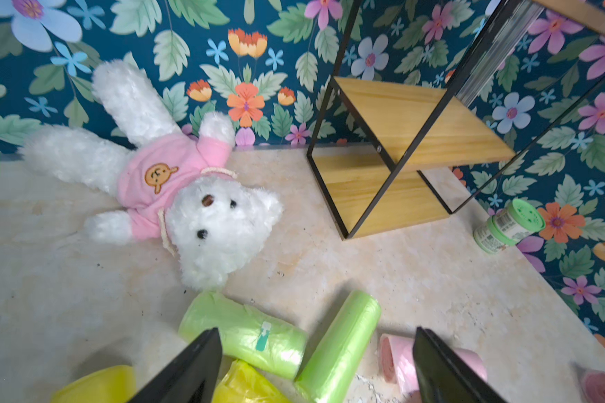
[request] Looking at this frame, how far are the fingertips from the bear near (x=215, y=223), in metres? Return JSON.
[reply] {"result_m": 0.215}
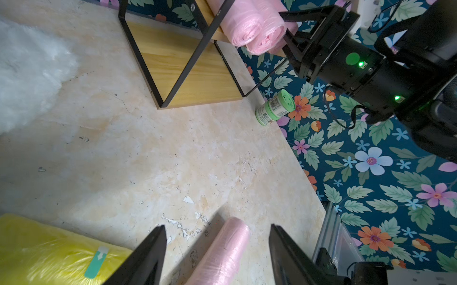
[request] Looking at this frame, how far are the fingertips from the jar, in metres? Return JSON.
[reply] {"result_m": 0.450}
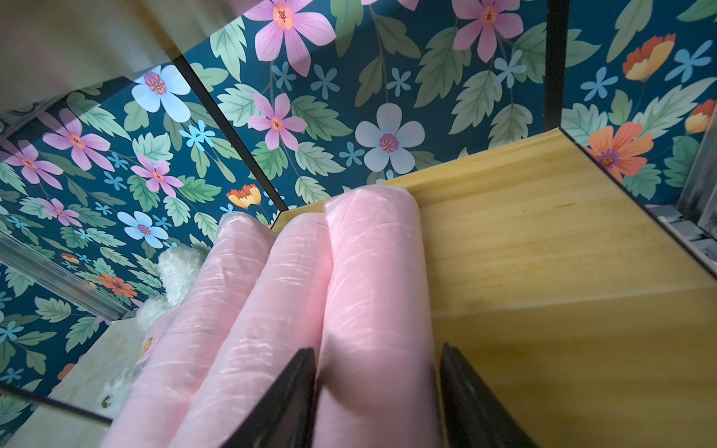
[request] Looking at this frame, how far are the fingertips from the outermost pink roll near (x=372, y=271), in metres? Return JSON.
[reply] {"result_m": 0.035}
